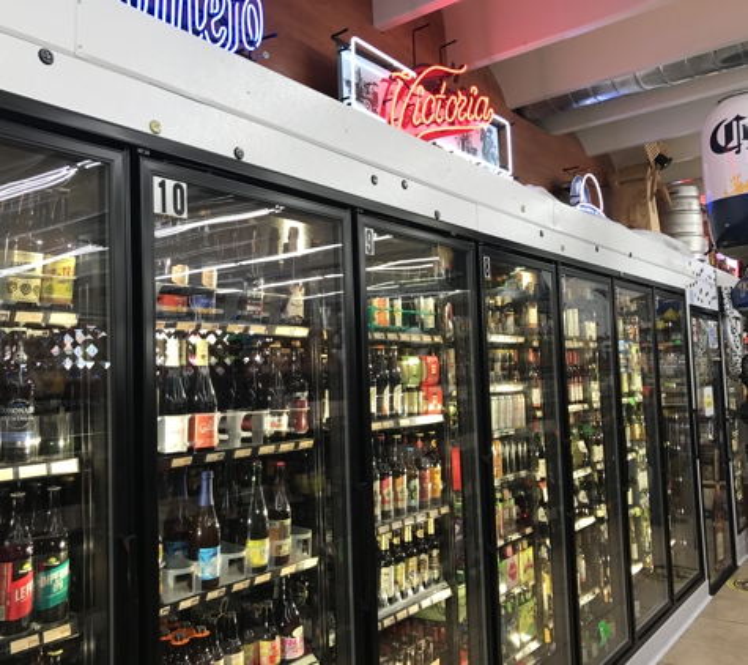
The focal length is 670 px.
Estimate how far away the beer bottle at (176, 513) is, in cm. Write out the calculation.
Endpoints: (176, 472), (176, 568)
Actual span ≈ 32.2 cm
Apparent span = 568 - 472 = 96 px
Distance from the camera = focal length · actual span / apparent span = 670 · 32.2 / 96 = 224.7 cm
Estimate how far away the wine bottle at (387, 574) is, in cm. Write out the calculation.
Endpoints: (387, 533), (386, 605)
Actual span ≈ 30.6 cm
Apparent span = √((387 - 386)² + (605 - 533)²) = 72 px
Distance from the camera = focal length · actual span / apparent span = 670 · 30.6 / 72 = 284.8 cm
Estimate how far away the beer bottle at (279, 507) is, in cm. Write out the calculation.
Endpoints: (280, 460), (279, 566)
Actual span ≈ 38.4 cm
Apparent span = √((280 - 279)² + (566 - 460)²) = 106 px
Distance from the camera = focal length · actual span / apparent span = 670 · 38.4 / 106 = 242.7 cm
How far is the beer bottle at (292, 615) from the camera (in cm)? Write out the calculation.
Endpoints: (285, 577), (290, 662)
Actual span ≈ 31.1 cm
Apparent span = √((290 - 285)² + (662 - 577)²) = 85 px
Distance from the camera = focal length · actual span / apparent span = 670 · 31.1 / 85 = 245.1 cm
